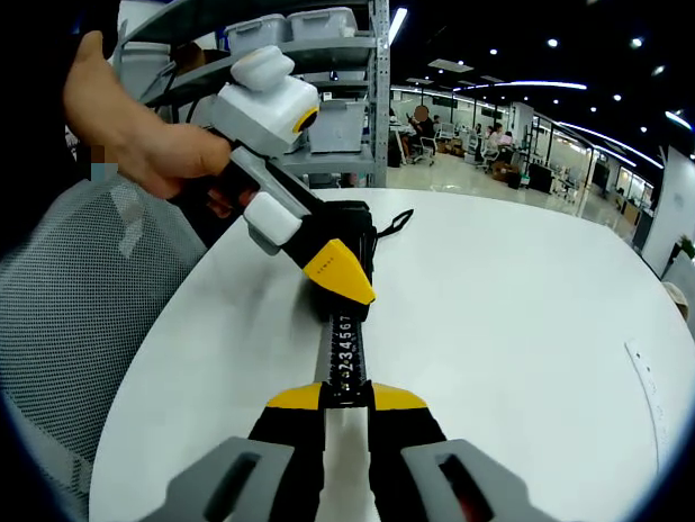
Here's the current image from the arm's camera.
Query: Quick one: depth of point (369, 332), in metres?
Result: 0.191 metres.
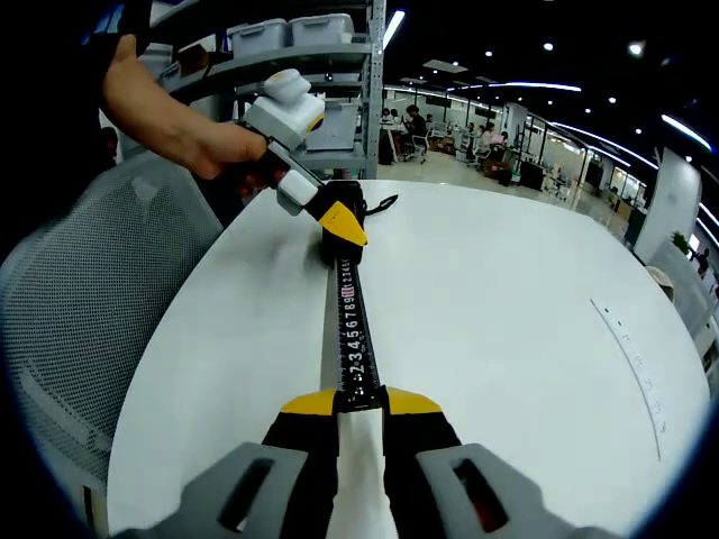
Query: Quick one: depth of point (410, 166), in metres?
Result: 3.828 metres.
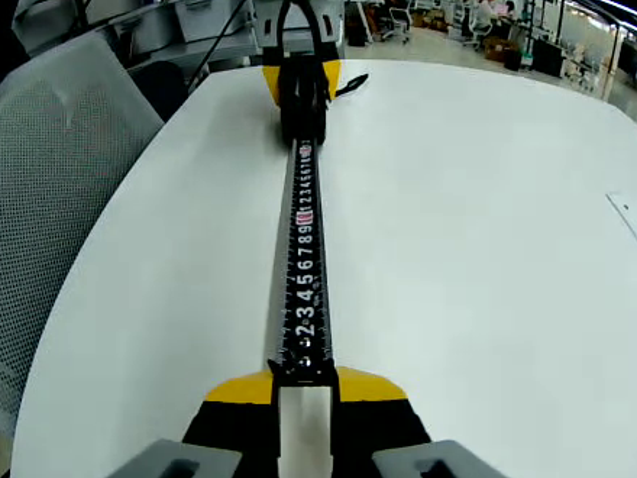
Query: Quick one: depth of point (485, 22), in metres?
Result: 3.449 metres.
